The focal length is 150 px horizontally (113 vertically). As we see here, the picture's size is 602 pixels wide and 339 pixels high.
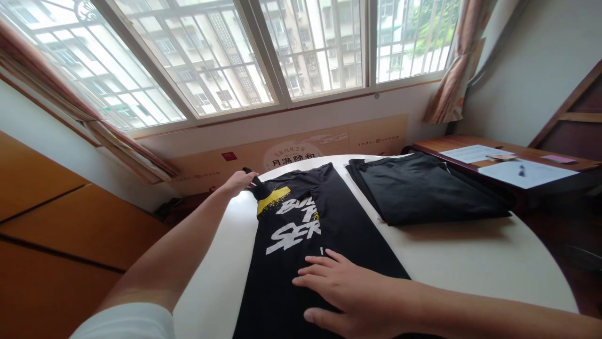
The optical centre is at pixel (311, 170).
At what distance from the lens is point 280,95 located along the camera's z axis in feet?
3.704

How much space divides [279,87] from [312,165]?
3.011 ft

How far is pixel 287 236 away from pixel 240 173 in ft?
0.858

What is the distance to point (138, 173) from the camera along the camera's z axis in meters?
1.174

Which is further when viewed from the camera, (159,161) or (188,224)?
(159,161)

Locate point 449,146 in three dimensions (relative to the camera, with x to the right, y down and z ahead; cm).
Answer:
(109.8, -25.0, 119.4)

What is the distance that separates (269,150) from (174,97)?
2.601 ft

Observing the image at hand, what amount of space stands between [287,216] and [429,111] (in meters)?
1.747

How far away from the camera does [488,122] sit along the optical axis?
51.00 inches

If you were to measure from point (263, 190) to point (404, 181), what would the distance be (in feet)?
1.409

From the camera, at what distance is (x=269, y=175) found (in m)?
0.698

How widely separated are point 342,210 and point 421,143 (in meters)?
1.381

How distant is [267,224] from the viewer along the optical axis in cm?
40.9

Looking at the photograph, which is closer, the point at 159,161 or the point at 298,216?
the point at 298,216

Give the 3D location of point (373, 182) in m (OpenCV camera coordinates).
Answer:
(0.181, 0.047, 0.438)

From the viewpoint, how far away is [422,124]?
1.493 metres

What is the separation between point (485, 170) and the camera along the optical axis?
0.816 metres

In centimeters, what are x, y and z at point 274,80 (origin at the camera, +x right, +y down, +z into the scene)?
(-26.8, -86.4, 109.4)

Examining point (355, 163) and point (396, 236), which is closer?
point (396, 236)

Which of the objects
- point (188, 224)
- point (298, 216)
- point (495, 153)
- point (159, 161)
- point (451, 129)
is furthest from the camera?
point (451, 129)

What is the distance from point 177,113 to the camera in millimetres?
1490

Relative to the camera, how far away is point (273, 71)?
1.054 meters

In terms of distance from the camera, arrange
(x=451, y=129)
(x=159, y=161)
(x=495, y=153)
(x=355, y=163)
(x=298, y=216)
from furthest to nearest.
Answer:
(x=451, y=129) → (x=159, y=161) → (x=495, y=153) → (x=355, y=163) → (x=298, y=216)
